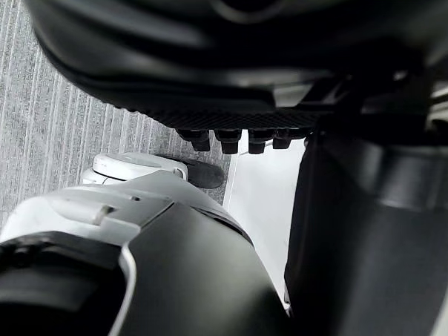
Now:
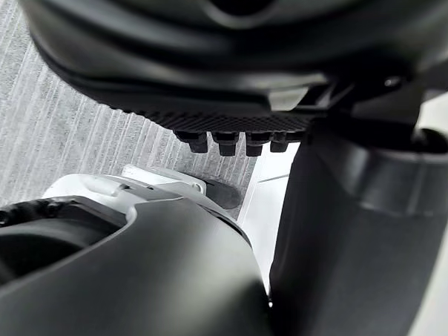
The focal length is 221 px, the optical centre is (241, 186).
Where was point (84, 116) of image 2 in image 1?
[38, 105]
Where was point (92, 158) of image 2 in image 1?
[57, 151]
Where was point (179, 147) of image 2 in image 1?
[150, 127]
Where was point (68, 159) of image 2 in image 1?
[32, 156]
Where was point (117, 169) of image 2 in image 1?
[87, 159]
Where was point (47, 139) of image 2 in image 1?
[4, 136]
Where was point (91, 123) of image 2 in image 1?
[48, 112]
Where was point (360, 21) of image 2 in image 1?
on the gripper
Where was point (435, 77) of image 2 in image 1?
on the gripper
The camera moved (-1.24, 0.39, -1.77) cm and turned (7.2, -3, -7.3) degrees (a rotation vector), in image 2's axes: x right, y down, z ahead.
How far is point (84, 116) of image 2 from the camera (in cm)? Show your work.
In image 1: (38, 105)
Lens distortion: small
Without the rotation = (38, 105) rotated by (-7.2, 3, 7.3) degrees = (75, 116)
Parallax in x = 75 - 84 = -9 px, too small to triangulate
Estimated depth: about 57.3 cm
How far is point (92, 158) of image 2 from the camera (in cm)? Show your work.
In image 1: (57, 151)
Lens distortion: small
Without the rotation = (57, 151) rotated by (-7.2, 3, 7.3) degrees = (83, 159)
Parallax in x = 83 - 92 = -9 px, too small to triangulate
Estimated depth: about 57.5 cm
